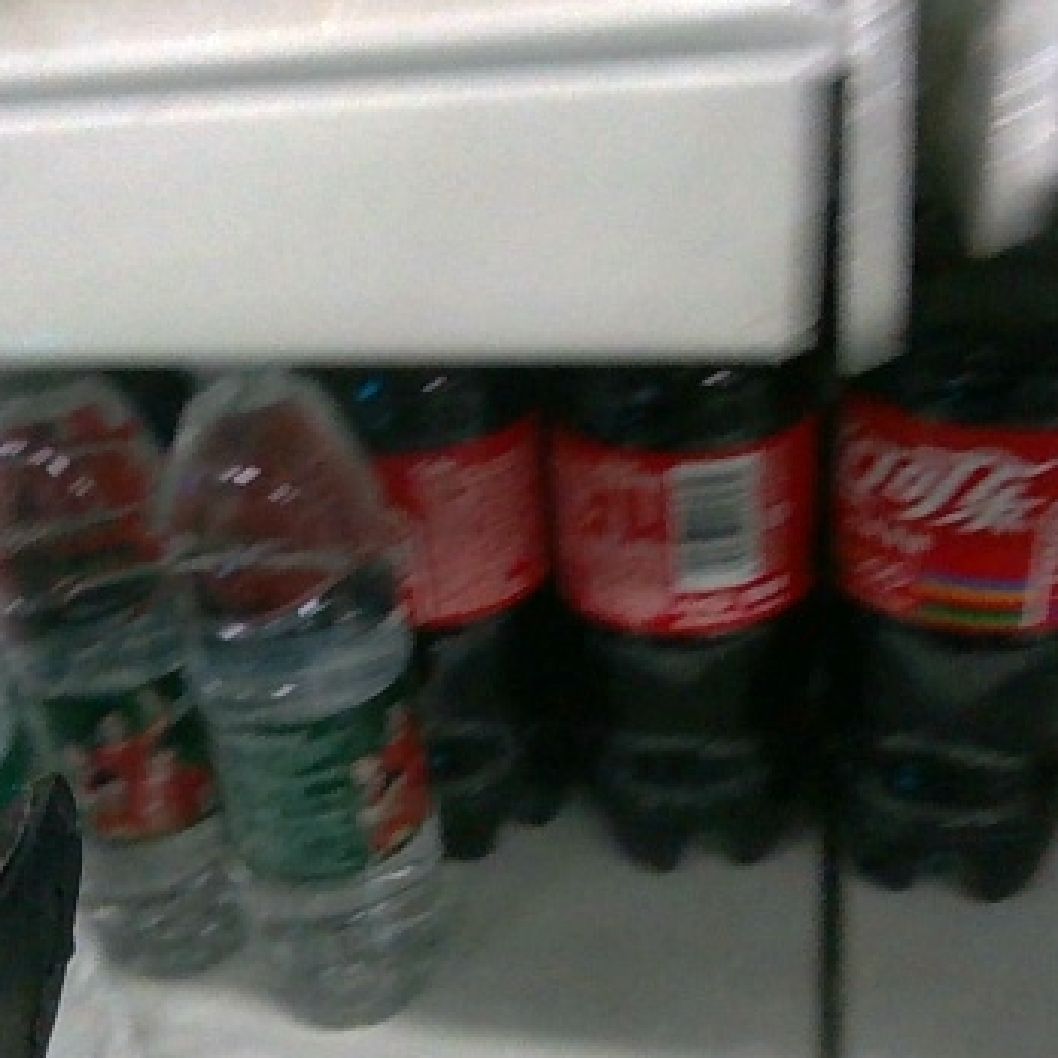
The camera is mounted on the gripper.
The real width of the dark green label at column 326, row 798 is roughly 0.055 m.
